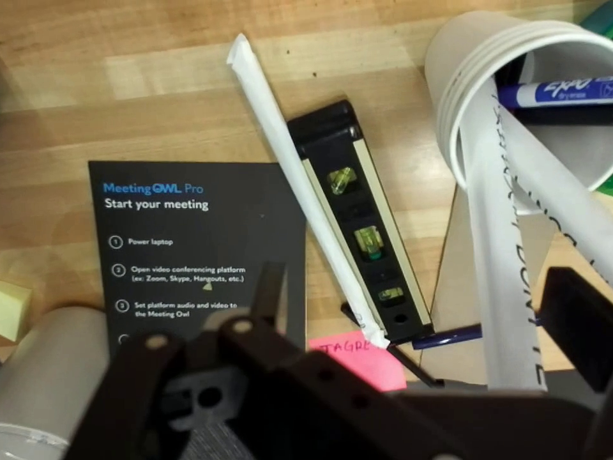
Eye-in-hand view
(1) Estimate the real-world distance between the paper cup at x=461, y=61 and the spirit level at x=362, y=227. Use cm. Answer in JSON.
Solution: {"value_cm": 14.7}
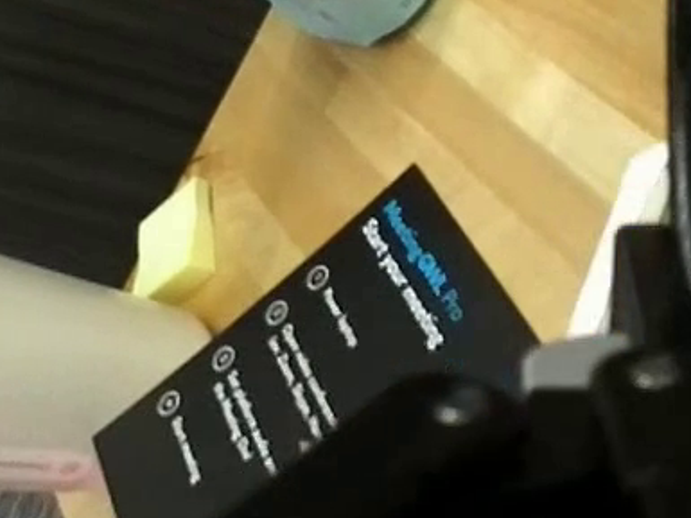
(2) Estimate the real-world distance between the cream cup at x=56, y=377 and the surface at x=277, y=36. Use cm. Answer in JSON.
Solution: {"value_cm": 19.1}
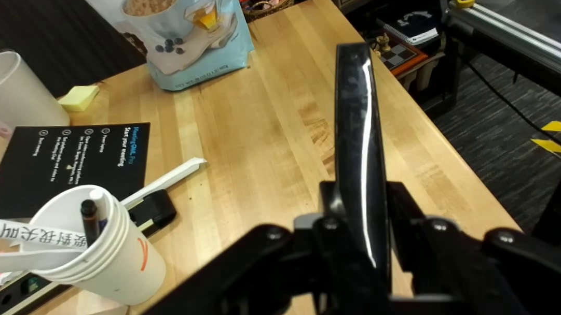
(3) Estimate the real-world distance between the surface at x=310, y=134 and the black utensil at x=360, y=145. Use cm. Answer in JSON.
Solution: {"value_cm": 29.7}
